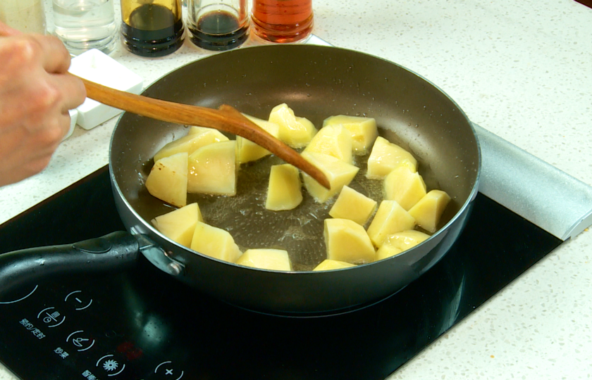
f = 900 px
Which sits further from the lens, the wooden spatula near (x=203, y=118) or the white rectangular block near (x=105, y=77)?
The white rectangular block is further away.
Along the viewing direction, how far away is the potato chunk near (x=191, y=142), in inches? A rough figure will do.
Roughly 29 inches.
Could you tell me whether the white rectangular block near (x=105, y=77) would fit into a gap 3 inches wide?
Yes.
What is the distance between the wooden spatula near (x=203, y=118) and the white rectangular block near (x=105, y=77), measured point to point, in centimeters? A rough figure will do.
approx 16 centimeters
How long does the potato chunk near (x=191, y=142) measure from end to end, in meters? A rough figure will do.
Probably 0.06 meters.
